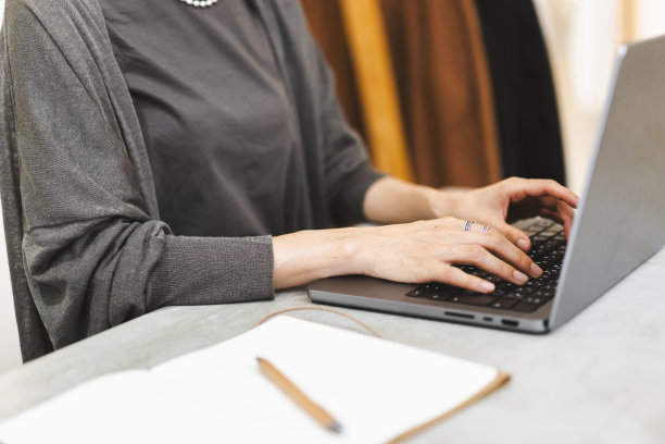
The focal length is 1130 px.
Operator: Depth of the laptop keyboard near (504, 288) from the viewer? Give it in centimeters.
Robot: 106.0 centimeters from the camera.
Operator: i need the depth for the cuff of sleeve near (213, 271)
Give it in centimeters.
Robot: Depth: 112.8 centimeters.
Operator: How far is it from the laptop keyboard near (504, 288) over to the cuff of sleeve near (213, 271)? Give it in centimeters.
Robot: About 28.9 centimeters.
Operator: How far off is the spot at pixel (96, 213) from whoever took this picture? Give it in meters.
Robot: I'd say 1.129 meters.
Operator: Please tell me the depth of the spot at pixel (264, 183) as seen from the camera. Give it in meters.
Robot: Somewhere near 1.458 meters.
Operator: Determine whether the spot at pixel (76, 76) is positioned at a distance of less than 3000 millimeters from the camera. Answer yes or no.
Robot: yes
